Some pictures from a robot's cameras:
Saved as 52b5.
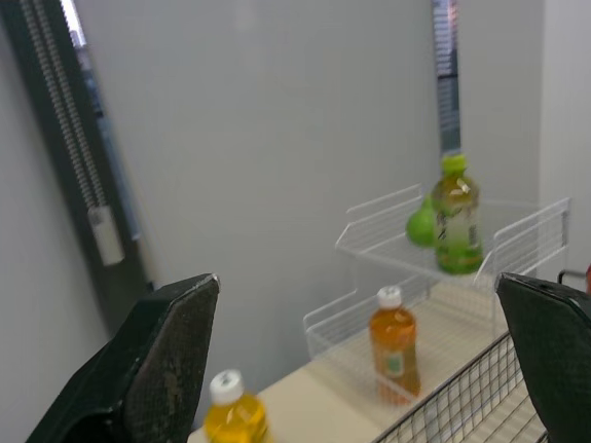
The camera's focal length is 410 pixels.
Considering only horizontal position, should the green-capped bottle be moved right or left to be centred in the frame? left
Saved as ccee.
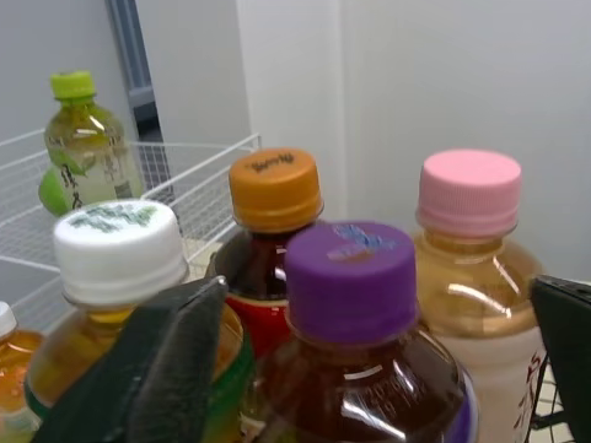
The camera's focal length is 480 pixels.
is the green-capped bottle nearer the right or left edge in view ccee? left
